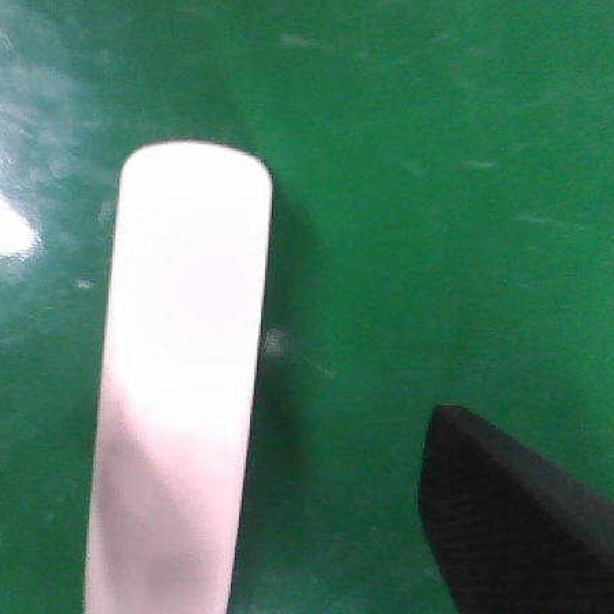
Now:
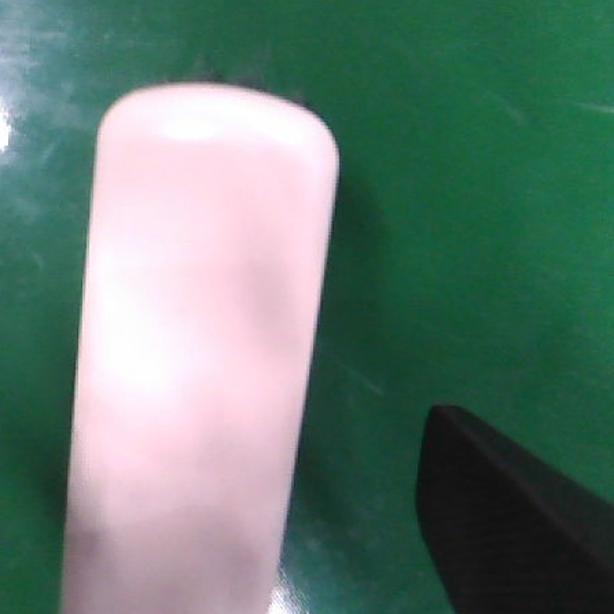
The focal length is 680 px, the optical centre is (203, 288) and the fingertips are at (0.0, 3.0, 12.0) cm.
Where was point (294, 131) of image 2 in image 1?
[242, 169]
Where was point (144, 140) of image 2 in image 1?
[148, 183]
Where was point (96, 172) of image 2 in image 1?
[117, 208]
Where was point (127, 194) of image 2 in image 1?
[137, 224]
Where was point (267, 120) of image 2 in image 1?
[224, 163]
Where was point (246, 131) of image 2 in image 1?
[211, 170]
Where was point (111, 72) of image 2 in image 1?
[130, 145]
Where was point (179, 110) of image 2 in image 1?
[169, 158]
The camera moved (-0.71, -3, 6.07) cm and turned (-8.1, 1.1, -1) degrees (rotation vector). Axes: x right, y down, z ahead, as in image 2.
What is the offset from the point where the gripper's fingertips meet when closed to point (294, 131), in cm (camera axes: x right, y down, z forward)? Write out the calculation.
Match in image 1: (242, 169)
Lens distortion: small
Without the rotation = (242, 169) rotated by (8.1, -1.1, 1) degrees = (233, 68)
Disparity in y = 68 - 131 = -63 px
Pixels from centre = 68 - 288 = -220 px
Depth = (focal length * move down - pixels from centre * move ahead) / disparity = (680 * (-3) - (-220) * 6.07) / (-63) = (-2040 - (-1335.4)) / (-63) = -704.6 / (-63) = 11.2 cm
Right of the camera = (x - centre x) * depth / focal length = (294 - 203) * 11.2 / 680 = 1.5 cm
Down from the camera = (y - centre y) * depth / focal length = (131 - 288) * 11.2 / 680 = -2.6 cm
From the fingertips = (right, down, depth) - fingertips = (1.5, -2.6, 11.2) - (0.0, 3.0, 12.0) = (1.5, -5.6, -0.8) cm
Between the fingers? no
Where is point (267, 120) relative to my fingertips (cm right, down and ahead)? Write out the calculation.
Match in image 1: (224, 163)
Lens distortion: small
Without the rotation = (224, 163) rotated by (8.1, -1.1, 1) degrees = (215, 61)
Disparity in y = 61 - 120 = -59 px
Pixels from centre = 61 - 288 = -227 px
Depth = (focal length * move down - pixels from centre * move ahead) / disparity = (680 * (-3) - (-227) * 6.07) / (-59) = (-2040 - (-1377.89)) / (-59) = -662.11 / (-59) = 11.2 cm
Right of the camera = (x - centre x) * depth / focal length = (267 - 203) * 11.2 / 680 = 1.1 cm
Down from the camera = (y - centre y) * depth / focal length = (120 - 288) * 11.2 / 680 = -2.8 cm
From the fingertips = (right, down, depth) - fingertips = (1.1, -2.8, 11.2) - (0.0, 3.0, 12.0) = (1.1, -5.8, -0.8) cm
Between the fingers? no
